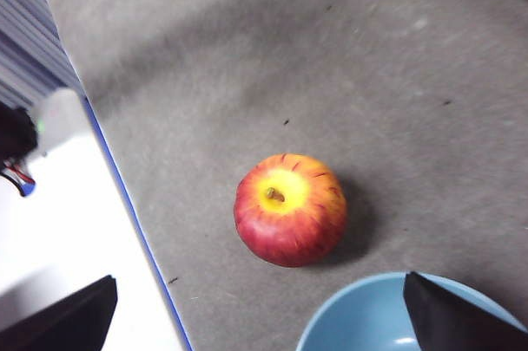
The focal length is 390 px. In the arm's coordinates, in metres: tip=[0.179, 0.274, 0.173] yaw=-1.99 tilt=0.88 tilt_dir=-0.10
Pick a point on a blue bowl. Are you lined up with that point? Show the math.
Blue bowl: at (358, 349)
Going straight down, the gripper lands at: (329, 327)
Offset right in the image ≈ 0.011 m
Offset up in the image ≈ -0.009 m
Image right, in the arm's axes = (cos(yaw), sin(yaw)) = (cos(-1.99), sin(-1.99)) = (-0.407, -0.913)
Image up, in the arm's axes = (-sin(yaw), cos(yaw)) = (0.913, -0.407)
Move = offset right × image right + offset up × image up = 0.011 × (-0.407, -0.913) + (-0.009) × (0.913, -0.407) = (-0.013, -0.006) m
Target = tip + move = (0.179, 0.274) + (-0.013, -0.006) = (0.166, 0.268) m
Distance to move = √((-0.013)² + (-0.006)²) = 0.014 m
Lined up (within 0.02 m)? 0.014 < 0.02, so yes
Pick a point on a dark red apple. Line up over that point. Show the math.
Dark red apple: at (290, 209)
Going straight down, the gripper lands at: (329, 327)
Offset right in the image ≈ -0.015 m
Offset up in the image ≈ 0.066 m
Image right, in the arm's axes = (cos(yaw), sin(yaw)) = (cos(-1.99), sin(-1.99)) = (-0.407, -0.913)
Image up, in the arm's axes = (-sin(yaw), cos(yaw)) = (0.913, -0.407)
Move = offset right × image right + offset up × image up = -0.015 × (-0.407, -0.913) + 0.066 × (0.913, -0.407) = (0.066, -0.013) m
Target = tip + move = (0.179, 0.274) + (0.066, -0.013) = (0.245, 0.261) m
Distance to move = √(0.066² + (-0.013)²) = 0.067 m
Lined up already (within 0.02 m)? 0.067 ≥ 0.02, so no
